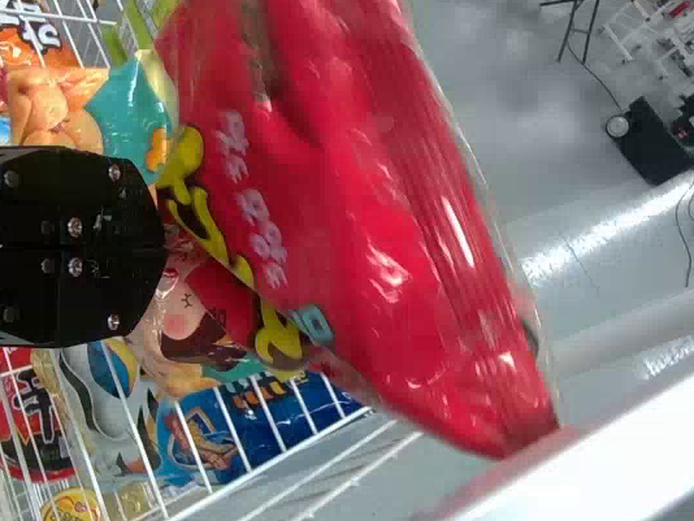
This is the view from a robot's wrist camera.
quick check: pixel column 671, row 302 or pixel column 104, row 8 closer to cam? Pixel column 671, row 302
what depth is pixel column 159, row 25 at
Measure in cm. 29.4 centimeters
Pixel column 138, row 408 is how far from pixel column 113, row 34, in cm? 27.5 centimeters
Q: distance between pixel column 159, row 25 and pixel column 671, row 302, in cm? 30.1 centimeters
distance pixel column 185, row 443 and pixel column 182, row 455
Measure in cm. 1.3 centimeters
Where along the depth axis is pixel column 113, row 34, counting from the camera, in cm? 35.3 centimeters
What's the range from the camera to pixel column 138, row 408, in cm? 38.3 centimeters
In this picture, how far from the camera is pixel column 185, row 443, in cm? 36.8 centimeters
